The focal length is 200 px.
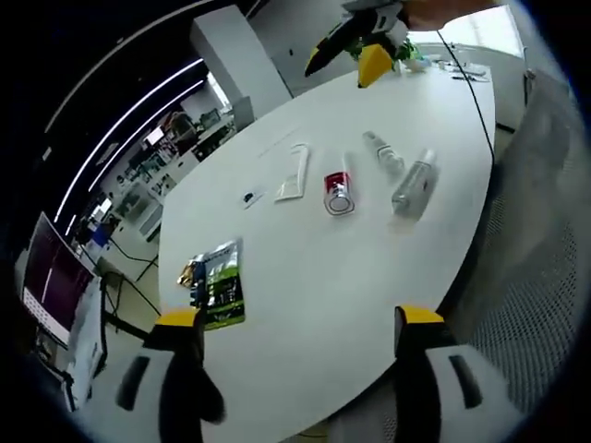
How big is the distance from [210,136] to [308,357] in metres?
2.65

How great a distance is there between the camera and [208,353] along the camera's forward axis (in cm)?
20.4

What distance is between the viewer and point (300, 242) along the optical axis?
0.887ft

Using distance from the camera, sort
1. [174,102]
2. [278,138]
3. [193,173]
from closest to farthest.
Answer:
[278,138] < [193,173] < [174,102]

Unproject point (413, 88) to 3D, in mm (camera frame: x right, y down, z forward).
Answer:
(438, -513, 518)

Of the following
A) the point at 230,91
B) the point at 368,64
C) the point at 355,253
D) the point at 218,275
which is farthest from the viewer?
the point at 230,91

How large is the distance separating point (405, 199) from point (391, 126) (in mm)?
272

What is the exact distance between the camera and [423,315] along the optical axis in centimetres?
8.4

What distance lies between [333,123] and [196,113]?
5412 mm

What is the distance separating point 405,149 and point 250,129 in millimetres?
870

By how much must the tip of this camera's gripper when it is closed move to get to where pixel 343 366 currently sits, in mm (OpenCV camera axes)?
(45, 86, 18)

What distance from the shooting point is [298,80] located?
2882 millimetres

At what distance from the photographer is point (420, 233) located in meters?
0.20

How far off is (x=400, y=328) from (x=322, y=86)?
1.42 meters

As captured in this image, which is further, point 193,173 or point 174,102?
point 174,102

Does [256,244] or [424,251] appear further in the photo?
[256,244]

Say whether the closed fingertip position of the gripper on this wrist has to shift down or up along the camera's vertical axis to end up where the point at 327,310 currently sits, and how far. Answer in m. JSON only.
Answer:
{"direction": "down", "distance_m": 0.043}

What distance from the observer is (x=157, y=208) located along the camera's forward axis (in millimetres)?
1516

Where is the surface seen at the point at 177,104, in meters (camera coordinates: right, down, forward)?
(-3.274, -3.170, 3.796)

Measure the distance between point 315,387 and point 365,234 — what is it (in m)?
0.18

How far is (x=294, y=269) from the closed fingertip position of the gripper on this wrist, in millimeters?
121

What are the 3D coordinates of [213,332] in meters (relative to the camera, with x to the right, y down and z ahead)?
(-0.121, 0.157, 0.225)

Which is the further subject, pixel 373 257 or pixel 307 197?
pixel 307 197

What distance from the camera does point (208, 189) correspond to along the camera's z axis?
590 millimetres

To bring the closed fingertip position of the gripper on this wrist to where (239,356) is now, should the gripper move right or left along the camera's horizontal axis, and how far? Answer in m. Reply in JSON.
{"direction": "left", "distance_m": 0.070}

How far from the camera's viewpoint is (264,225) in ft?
1.08

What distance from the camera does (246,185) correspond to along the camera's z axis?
46.9 centimetres
